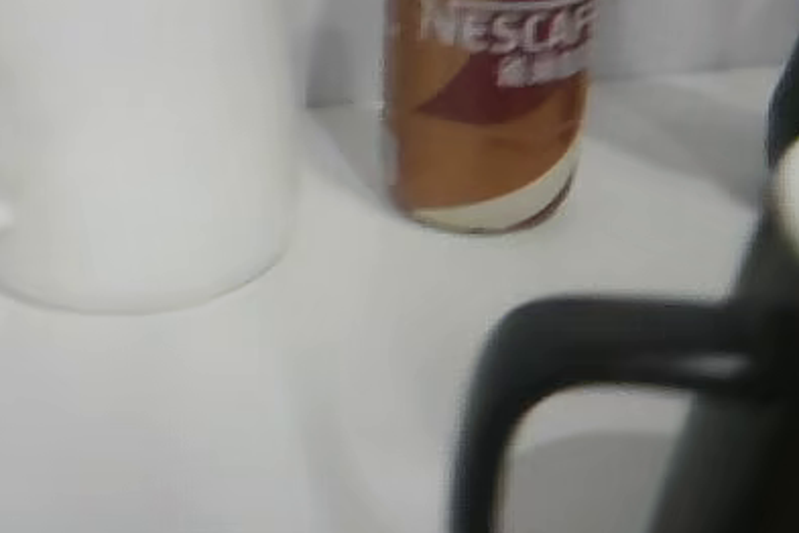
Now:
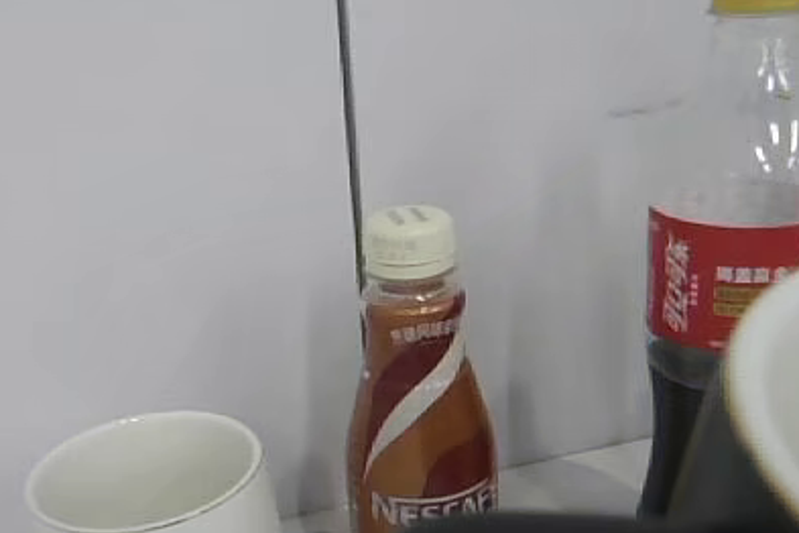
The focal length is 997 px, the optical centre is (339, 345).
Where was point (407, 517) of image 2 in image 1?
[471, 33]
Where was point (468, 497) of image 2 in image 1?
[562, 11]
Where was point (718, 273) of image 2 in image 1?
out of view
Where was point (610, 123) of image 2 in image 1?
out of view
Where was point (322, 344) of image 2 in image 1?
out of view
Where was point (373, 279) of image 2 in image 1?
out of view
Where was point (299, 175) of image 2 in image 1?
out of view
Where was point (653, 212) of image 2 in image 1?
out of view
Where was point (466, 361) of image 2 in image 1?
out of view
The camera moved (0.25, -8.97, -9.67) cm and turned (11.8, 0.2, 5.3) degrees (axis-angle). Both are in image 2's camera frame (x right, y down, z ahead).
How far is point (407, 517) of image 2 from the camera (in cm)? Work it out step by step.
Match in image 1: (471, 33)
Lens distortion: small
With the camera's turn undone = (471, 33) rotated by (-11.8, -0.2, -5.3) degrees = (443, 237)
Shift in y = 237 - 517 = -280 px
Pixels from centre = 237 - 345 = -108 px
Depth = (focal length · move down - pixels from centre · move ahead) / shift = (997 · (-8.97) - (-108) · (-9.67)) / (-280) = (-8943.09 - 1044.36) / (-280) = -9987.45 / (-280) = 35.7 cm
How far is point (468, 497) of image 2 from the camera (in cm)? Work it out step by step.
Match in image 1: (562, 11)
Lens distortion: small
With the camera's turn undone = (562, 11) rotated by (-11.8, -0.2, -5.3) degrees = (527, 210)
Shift in y = 210 - 497 = -287 px
Pixels from centre = 210 - 345 = -135 px
Depth = (focal length · move down - pixels from centre · move ahead) / shift = (997 · (-8.97) - (-135) · (-9.67)) / (-287) = (-8943.09 - 1305.45) / (-287) = -10248.54 / (-287) = 35.7 cm
